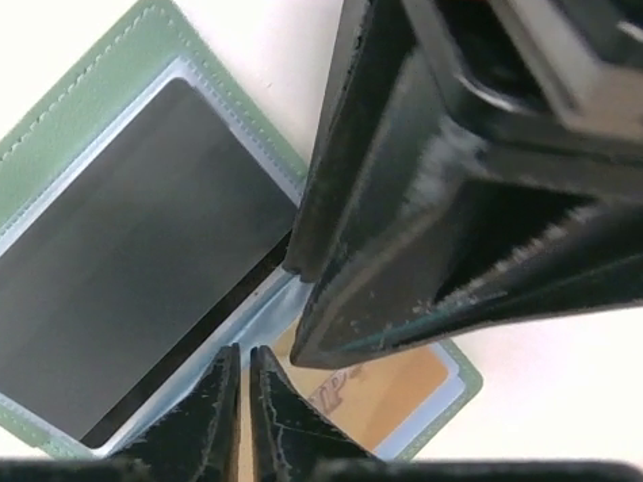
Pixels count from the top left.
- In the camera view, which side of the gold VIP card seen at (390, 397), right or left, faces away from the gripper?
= right
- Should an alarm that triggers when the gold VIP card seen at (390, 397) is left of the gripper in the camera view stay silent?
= yes
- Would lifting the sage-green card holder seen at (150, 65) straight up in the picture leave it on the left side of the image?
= yes
